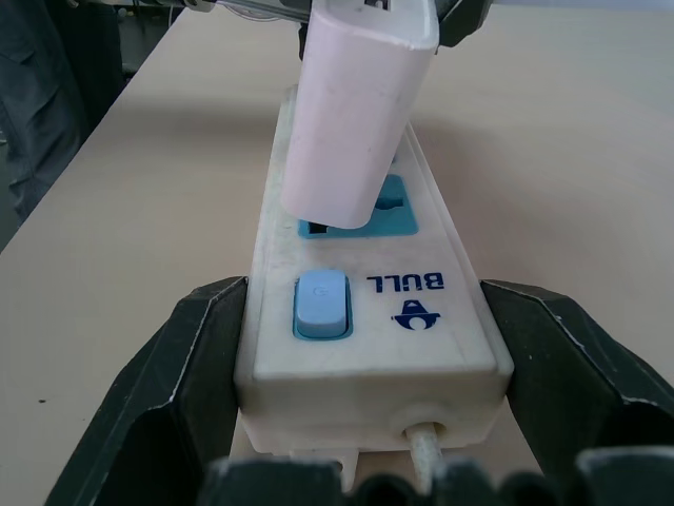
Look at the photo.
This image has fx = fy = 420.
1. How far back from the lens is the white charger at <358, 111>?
The depth is 8.1 cm.
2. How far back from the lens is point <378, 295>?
The depth is 9.1 cm.
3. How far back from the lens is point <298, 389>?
The depth is 7.8 cm.
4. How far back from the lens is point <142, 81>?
The depth is 28.3 cm.
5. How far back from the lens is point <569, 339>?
The depth is 6.7 cm.
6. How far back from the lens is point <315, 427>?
The depth is 8.4 cm.
